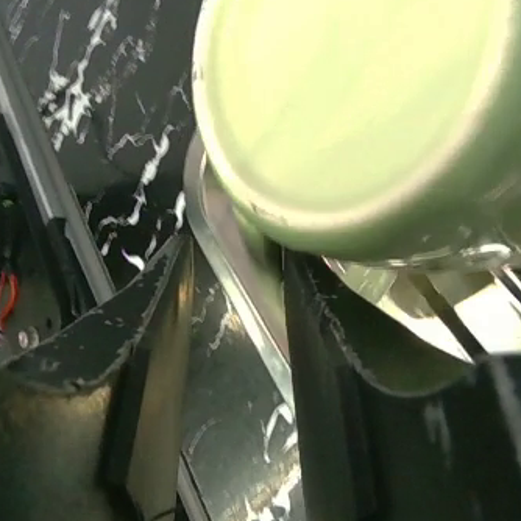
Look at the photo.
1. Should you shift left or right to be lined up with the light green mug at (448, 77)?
right
